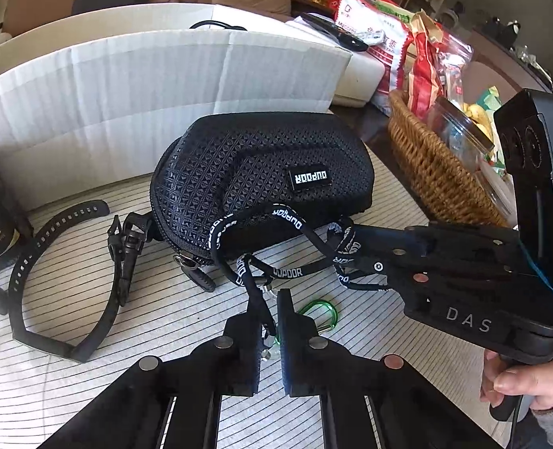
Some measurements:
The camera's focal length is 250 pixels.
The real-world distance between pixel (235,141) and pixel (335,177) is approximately 0.069 metres.
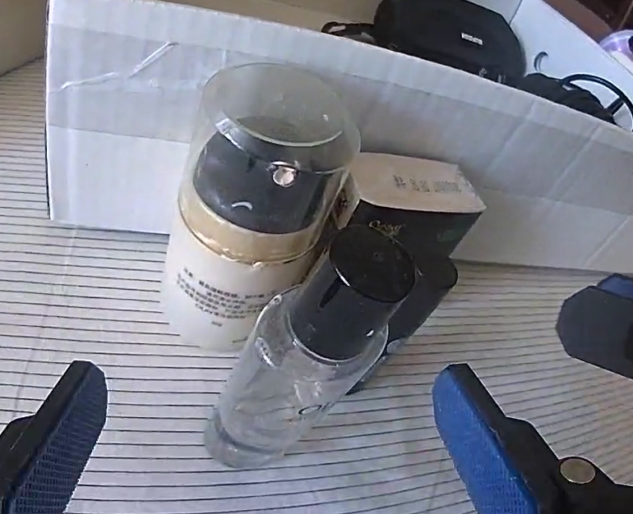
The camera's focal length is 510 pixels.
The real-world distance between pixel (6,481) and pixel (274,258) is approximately 0.096 metres.
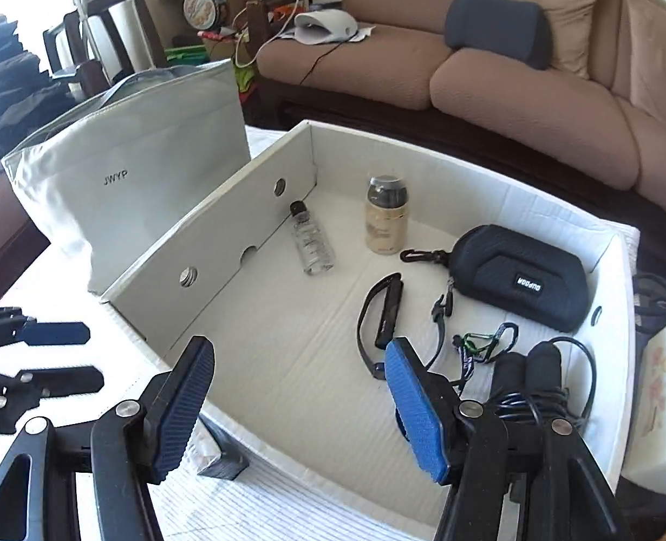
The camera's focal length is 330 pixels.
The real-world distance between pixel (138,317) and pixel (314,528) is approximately 0.236 metres.
